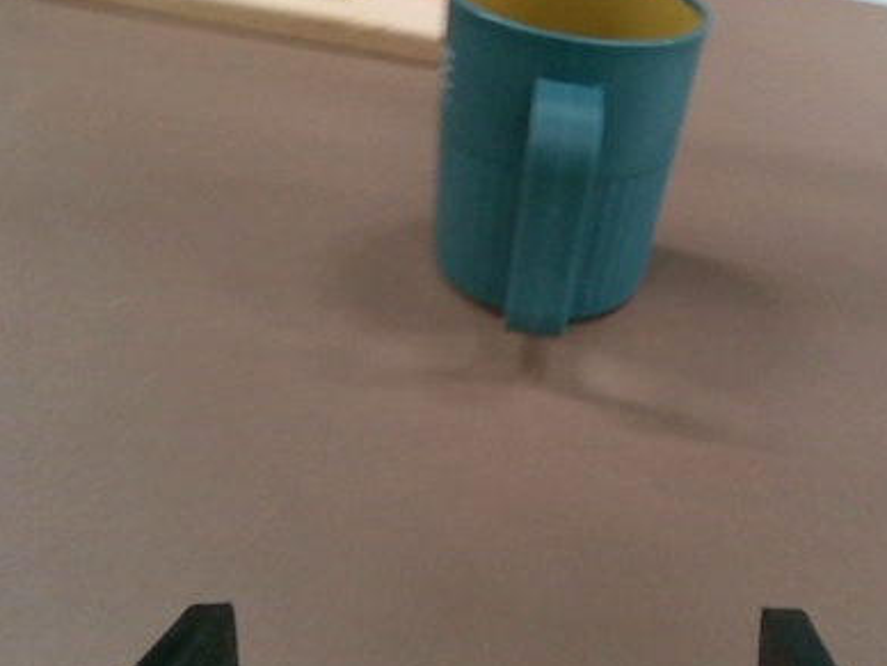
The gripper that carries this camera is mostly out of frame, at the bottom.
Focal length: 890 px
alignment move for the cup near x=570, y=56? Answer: right: 1.5 centimeters, up: 12.6 centimeters
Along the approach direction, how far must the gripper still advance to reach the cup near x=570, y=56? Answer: 8.2 centimeters
